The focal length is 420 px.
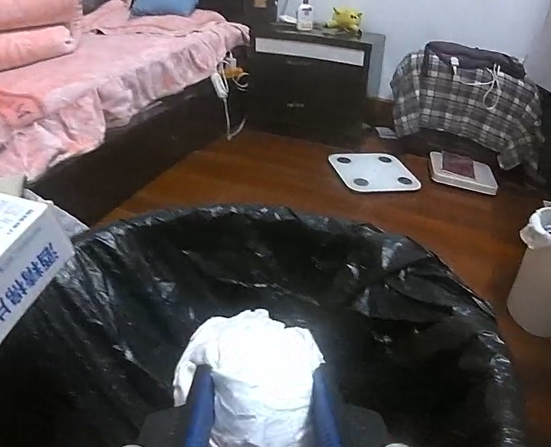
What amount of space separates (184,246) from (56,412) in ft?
0.533

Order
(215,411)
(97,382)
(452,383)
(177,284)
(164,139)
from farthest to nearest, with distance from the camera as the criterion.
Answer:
(164,139)
(177,284)
(97,382)
(452,383)
(215,411)

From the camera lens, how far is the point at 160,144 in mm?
1426

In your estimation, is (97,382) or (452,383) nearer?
(452,383)

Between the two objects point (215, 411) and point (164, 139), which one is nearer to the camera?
point (215, 411)

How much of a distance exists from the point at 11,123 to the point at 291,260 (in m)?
0.897

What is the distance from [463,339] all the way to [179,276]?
0.217 meters

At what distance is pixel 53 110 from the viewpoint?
98.1cm

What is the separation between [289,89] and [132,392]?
5.248 ft

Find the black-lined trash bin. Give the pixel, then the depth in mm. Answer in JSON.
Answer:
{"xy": [399, 282], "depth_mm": 261}

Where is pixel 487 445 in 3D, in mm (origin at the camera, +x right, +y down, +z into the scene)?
(102, 102, 160)

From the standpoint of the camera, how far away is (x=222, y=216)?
32.8 centimetres

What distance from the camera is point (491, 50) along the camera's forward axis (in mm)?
1595

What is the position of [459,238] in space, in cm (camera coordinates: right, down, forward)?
(59.4, 3.8, 126.5)

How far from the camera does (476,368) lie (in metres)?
0.199

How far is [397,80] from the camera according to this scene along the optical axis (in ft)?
5.395

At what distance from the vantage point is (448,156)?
1.666 metres

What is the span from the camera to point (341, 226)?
0.308 metres

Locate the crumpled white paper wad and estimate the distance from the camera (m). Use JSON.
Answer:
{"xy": [263, 391], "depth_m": 0.108}

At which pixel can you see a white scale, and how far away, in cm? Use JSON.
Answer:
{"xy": [375, 172], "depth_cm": 156.5}
